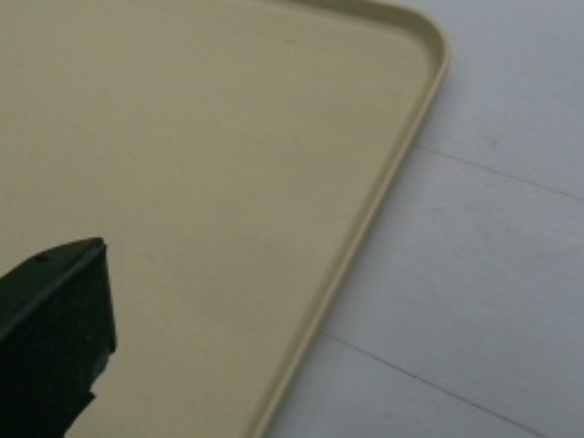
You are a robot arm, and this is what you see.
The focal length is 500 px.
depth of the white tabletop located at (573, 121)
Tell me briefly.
The white tabletop located at (573, 121) appears at a camera distance of 0.225 meters.
